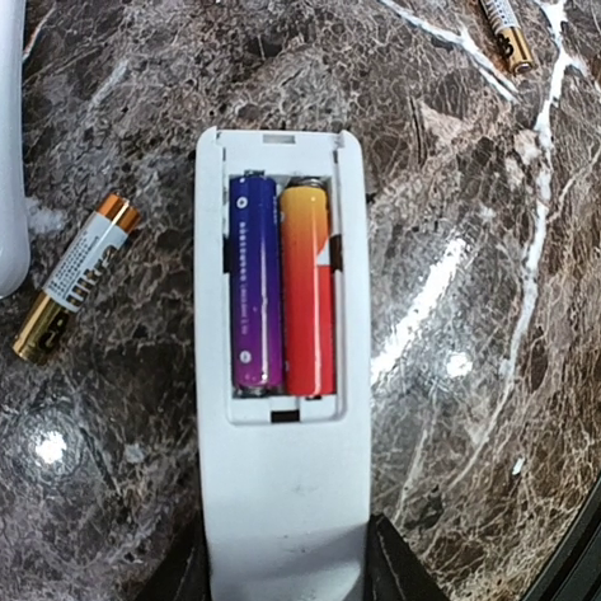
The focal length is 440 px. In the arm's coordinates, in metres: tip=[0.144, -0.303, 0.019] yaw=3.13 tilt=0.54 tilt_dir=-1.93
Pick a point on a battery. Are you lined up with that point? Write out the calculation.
Battery: at (81, 266)
Going straight down, the gripper lands at: (289, 537)
Offset right in the picture ≈ -0.046 m
Offset up in the picture ≈ 0.063 m
Picture right, in the arm's axes = (cos(yaw), sin(yaw)) = (cos(3.13), sin(3.13)) = (-1.000, 0.012)
Picture up, in the arm's axes = (-sin(yaw), cos(yaw)) = (-0.012, -1.000)
Move = offset right · picture right + offset up · picture up = -0.046 · (-1.000, 0.012) + 0.063 · (-0.012, -1.000) = (0.045, -0.064) m
New position = tip + move = (0.144, -0.303) + (0.045, -0.064) = (0.189, -0.367) m
Distance to move = √(0.045² + (-0.064)²) = 0.078 m
Lined up (within 0.02 m)? 0.078 ≥ 0.02, so no
